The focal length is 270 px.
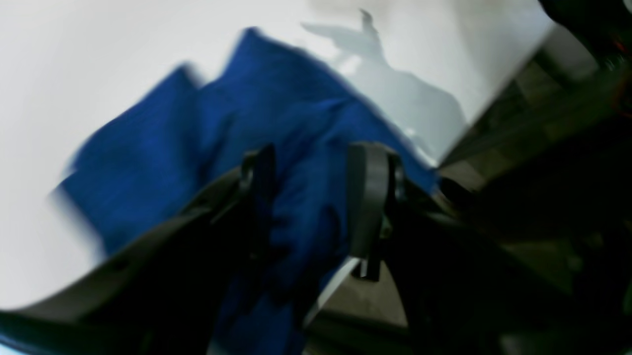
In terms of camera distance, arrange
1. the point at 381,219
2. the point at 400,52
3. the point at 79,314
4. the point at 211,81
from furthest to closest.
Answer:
the point at 400,52, the point at 211,81, the point at 381,219, the point at 79,314

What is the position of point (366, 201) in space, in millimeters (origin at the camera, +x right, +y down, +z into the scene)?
(14, 7, 86)

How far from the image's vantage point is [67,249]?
0.479ft

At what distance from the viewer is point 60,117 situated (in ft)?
0.540

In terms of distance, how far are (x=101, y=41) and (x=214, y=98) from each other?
0.287 ft

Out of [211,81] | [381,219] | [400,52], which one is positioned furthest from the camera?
[400,52]

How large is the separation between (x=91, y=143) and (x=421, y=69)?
309 millimetres

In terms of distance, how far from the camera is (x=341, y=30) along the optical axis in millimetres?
276

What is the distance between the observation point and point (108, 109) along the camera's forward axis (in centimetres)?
17.6

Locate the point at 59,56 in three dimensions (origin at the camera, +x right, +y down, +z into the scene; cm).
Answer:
(-17.4, -8.3, 17.5)

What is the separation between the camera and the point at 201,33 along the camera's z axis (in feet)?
0.712

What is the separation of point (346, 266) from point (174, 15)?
23.9cm

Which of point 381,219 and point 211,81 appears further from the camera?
point 211,81

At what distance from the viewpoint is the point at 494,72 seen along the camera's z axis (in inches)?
14.09

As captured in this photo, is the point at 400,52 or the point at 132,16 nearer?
the point at 132,16

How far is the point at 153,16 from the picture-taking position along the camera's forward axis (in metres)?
0.207

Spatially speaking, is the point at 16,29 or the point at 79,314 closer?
the point at 79,314

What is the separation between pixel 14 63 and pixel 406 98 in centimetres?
30.5

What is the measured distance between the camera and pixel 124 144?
0.166 meters

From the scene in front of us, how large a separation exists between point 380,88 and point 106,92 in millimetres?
227

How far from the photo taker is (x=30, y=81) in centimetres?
16.5

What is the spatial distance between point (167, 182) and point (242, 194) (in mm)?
105

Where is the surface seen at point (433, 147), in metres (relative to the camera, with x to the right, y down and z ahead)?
(0.114, -0.034, 0.273)
